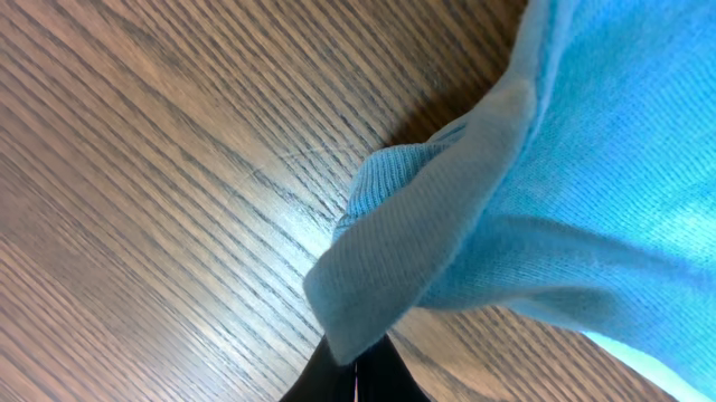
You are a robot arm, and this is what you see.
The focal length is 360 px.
[request] How far away from the viewer does the spot at pixel (219,313) sit? [centimetres] Roughly is fine.
[reply] 14
[request] Quick sanity check: the spot at pixel (446,201) more than 4 centimeters out from the camera? (yes/no)
[reply] Yes
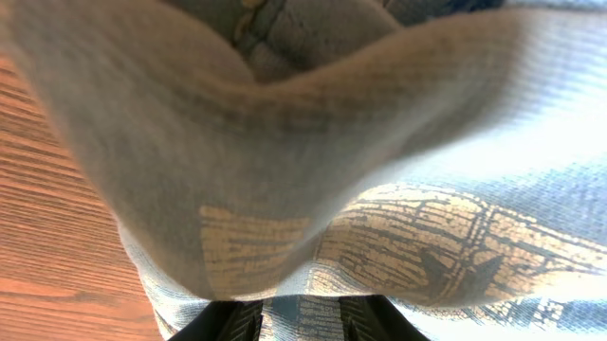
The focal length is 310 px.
[request] How far away from the viewer does the spot at pixel (347,191) sit? [centimetres] Roughly is fine.
[reply] 8
[request] Quick sanity check: the spot at pixel (468,126) more than 3.1 centimeters out from the camera? (yes/no)
[reply] Yes
